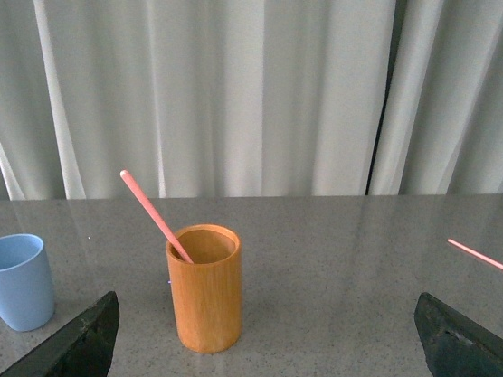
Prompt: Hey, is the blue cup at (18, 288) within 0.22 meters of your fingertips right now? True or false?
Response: false

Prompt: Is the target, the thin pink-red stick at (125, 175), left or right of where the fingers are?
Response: left

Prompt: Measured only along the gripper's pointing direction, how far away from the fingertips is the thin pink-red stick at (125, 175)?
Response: 0.222 meters

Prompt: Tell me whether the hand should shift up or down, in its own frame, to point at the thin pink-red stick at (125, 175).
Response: down

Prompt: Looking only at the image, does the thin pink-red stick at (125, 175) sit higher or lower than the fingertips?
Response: higher

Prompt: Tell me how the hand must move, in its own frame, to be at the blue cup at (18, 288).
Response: left: 0.246 meters, down: 0.195 meters and forward: 0.231 meters

